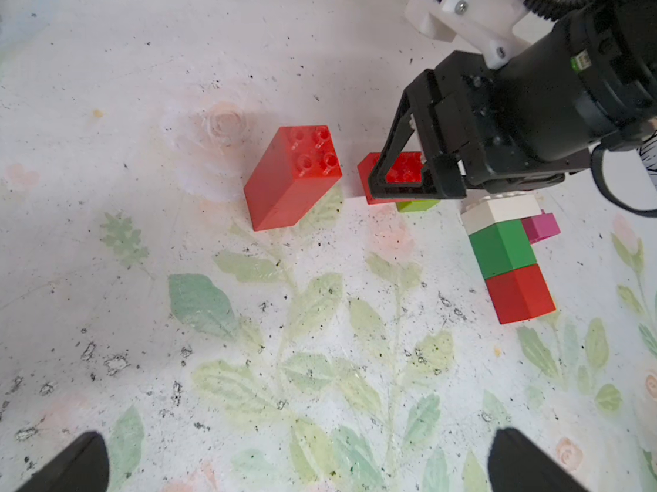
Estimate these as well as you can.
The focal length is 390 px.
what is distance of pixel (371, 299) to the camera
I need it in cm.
30.2 cm.
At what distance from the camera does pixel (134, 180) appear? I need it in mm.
249 mm.
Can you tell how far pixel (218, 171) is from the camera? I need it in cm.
27.7 cm.
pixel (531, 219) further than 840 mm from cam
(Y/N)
N.
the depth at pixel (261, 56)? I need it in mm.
327 mm.
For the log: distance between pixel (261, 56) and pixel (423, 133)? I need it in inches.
6.9 in.
